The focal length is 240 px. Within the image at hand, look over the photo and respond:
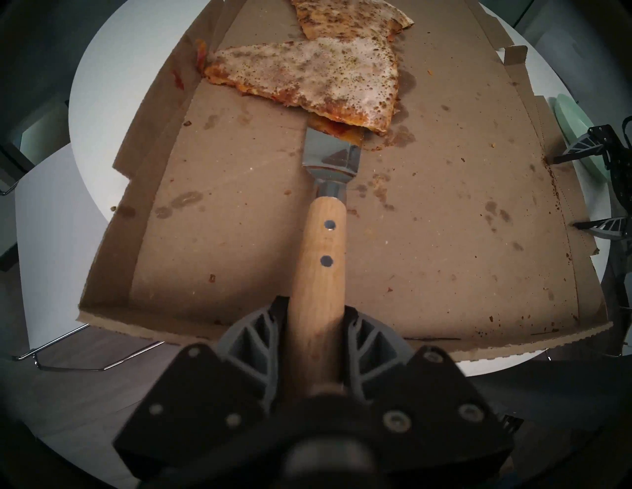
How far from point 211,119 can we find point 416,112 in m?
0.196

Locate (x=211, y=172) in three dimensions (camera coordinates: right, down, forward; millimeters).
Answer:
(-78, -53, 175)

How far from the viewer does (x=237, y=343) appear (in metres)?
0.086

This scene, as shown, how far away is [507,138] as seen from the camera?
0.246 metres

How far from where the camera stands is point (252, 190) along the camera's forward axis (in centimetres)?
17.6

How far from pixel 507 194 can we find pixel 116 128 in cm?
37.3

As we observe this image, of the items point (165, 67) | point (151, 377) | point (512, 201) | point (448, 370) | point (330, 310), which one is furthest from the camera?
point (151, 377)

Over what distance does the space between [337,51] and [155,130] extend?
0.172m

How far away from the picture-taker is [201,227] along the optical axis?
6.38 inches

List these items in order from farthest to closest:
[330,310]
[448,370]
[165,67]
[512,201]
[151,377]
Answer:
[151,377] → [512,201] → [165,67] → [330,310] → [448,370]

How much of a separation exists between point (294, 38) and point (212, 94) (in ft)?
0.405

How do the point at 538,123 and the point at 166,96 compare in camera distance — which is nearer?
the point at 166,96

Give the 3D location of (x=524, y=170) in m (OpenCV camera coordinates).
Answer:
(0.237, -0.081, 0.235)

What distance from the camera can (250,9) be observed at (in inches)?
9.79

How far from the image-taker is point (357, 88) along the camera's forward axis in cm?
18.9

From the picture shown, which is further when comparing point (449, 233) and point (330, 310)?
point (449, 233)

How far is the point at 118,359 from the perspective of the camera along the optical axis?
72.6 centimetres

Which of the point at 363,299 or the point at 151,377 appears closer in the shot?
the point at 363,299

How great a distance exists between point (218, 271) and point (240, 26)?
11.02 inches

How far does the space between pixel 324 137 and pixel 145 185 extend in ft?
0.448

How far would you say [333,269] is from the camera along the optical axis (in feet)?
0.379

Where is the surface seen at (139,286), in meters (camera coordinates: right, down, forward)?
(-0.114, 0.028, 0.144)

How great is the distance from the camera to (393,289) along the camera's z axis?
17.0 centimetres
